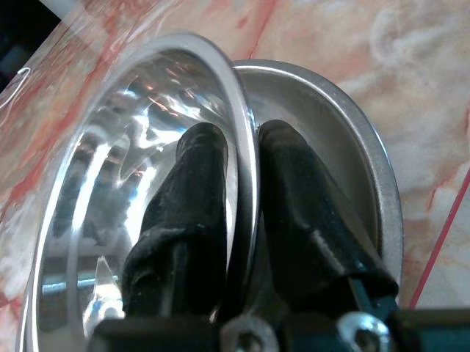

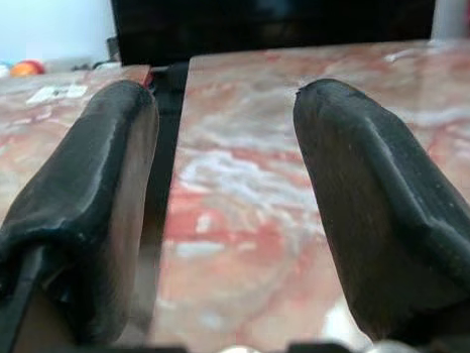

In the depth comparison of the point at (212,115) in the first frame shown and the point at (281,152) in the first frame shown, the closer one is the point at (281,152) in the first frame shown.
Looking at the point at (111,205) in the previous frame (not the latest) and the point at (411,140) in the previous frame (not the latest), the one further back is the point at (111,205) in the previous frame (not the latest).
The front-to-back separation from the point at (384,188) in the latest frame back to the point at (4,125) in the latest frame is 20.8 inches.
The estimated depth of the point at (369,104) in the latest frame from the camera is 3.0 inches.
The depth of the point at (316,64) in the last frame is 30.7 inches.
